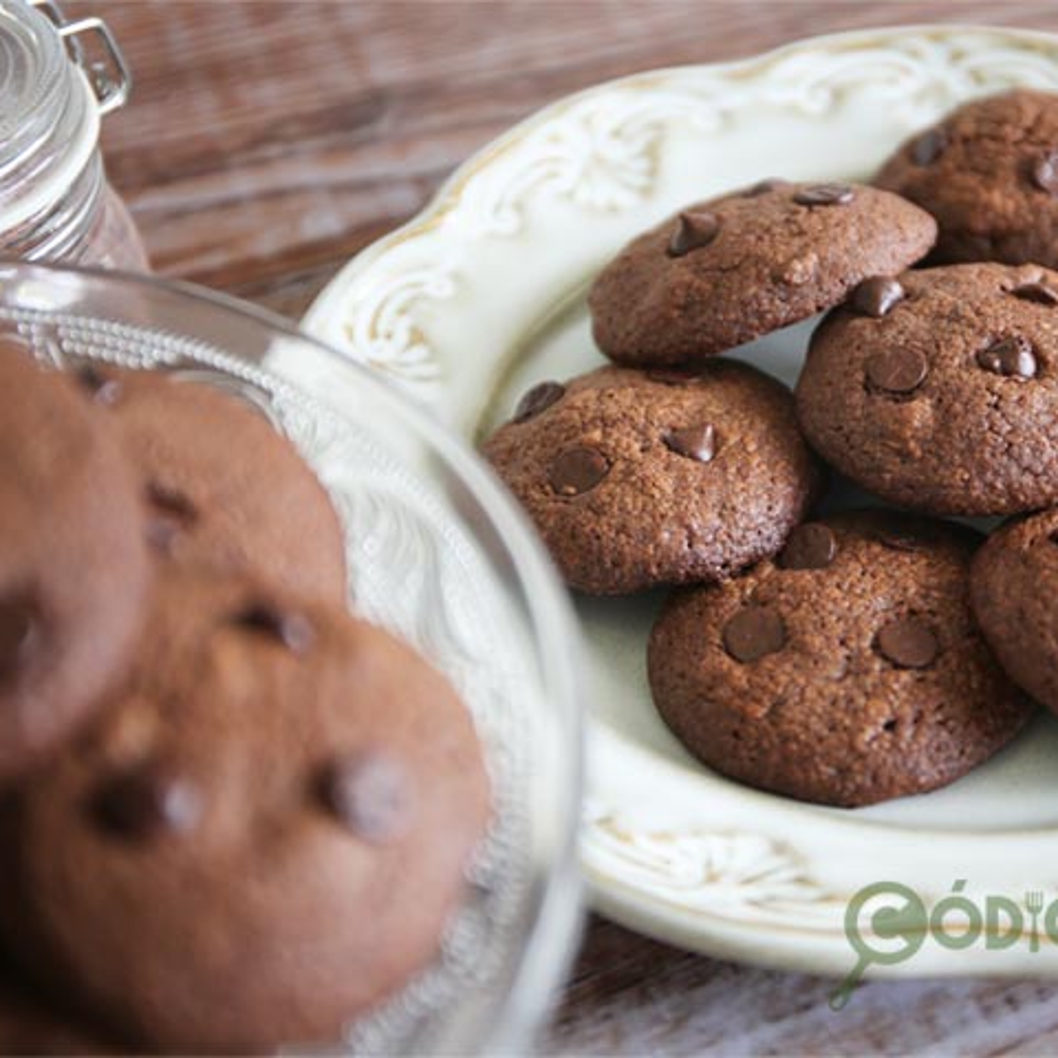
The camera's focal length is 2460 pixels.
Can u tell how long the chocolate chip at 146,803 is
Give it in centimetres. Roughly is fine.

1 centimetre

